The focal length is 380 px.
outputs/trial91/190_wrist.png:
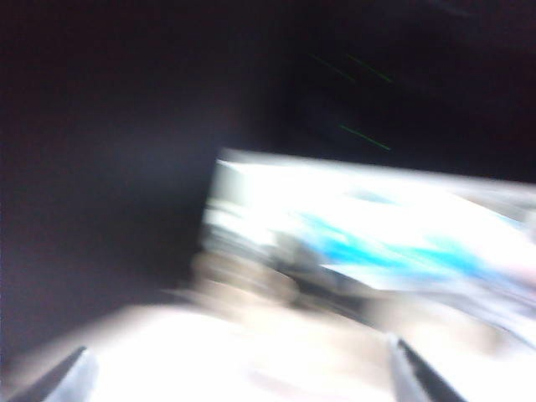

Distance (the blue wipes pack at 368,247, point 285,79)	27.7 cm
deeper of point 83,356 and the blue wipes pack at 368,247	the blue wipes pack at 368,247
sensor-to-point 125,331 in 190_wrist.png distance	51.5 cm
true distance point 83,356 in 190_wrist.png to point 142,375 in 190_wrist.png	42.5 cm
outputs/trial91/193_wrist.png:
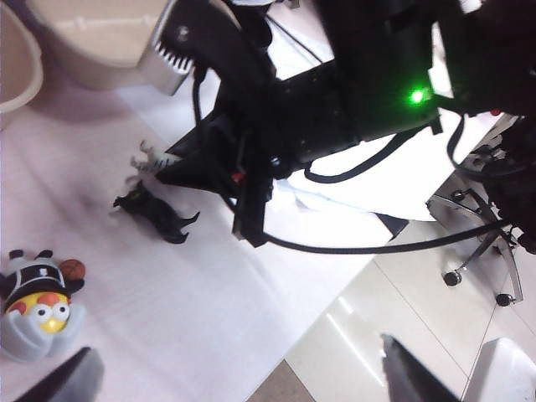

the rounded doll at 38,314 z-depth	18.7 cm
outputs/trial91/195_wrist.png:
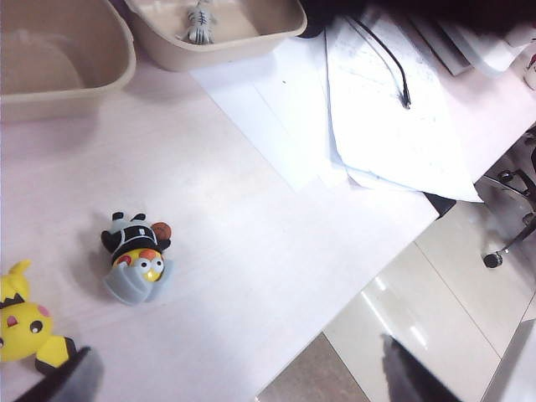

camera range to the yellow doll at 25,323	19.4 cm
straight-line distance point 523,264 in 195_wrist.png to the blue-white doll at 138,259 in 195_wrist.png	199.3 cm
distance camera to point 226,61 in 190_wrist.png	44.4 cm
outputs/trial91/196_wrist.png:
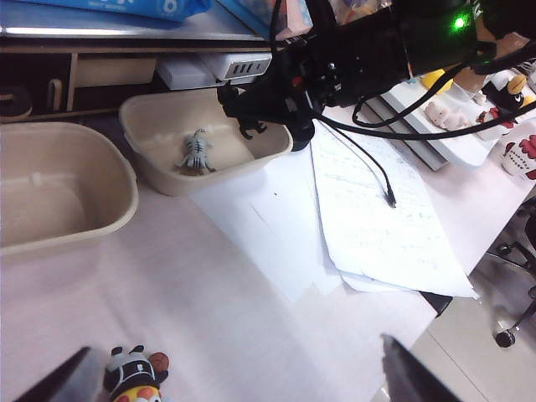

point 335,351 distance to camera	35.0 cm
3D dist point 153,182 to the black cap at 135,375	17.3 cm
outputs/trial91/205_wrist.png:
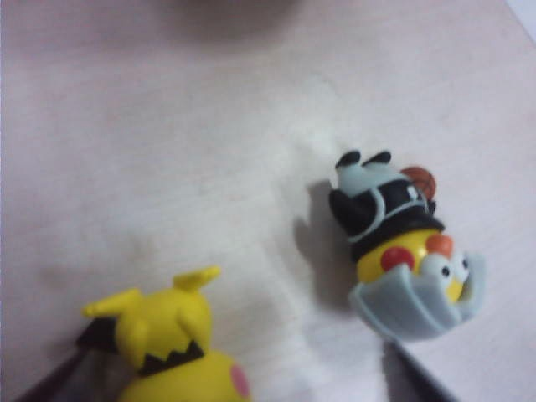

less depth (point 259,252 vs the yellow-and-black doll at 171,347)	the yellow-and-black doll at 171,347
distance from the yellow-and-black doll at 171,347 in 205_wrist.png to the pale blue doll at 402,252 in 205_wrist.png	6.4 cm
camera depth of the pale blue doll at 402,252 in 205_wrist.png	10.5 cm
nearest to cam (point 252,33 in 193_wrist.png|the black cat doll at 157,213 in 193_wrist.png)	the black cat doll at 157,213 in 193_wrist.png
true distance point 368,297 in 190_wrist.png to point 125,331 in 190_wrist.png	34.5 cm
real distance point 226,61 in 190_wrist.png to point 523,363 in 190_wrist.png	64.0 cm
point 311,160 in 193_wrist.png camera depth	25.1 cm
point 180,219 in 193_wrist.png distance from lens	28.2 cm
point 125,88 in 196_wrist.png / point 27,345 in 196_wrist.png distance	24.1 cm
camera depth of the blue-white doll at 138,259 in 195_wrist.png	22.9 cm
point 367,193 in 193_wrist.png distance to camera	43.5 cm
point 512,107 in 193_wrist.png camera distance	18.6 cm
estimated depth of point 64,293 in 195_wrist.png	23.3 cm
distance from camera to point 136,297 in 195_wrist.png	22.7 cm
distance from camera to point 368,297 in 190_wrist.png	56.1 cm
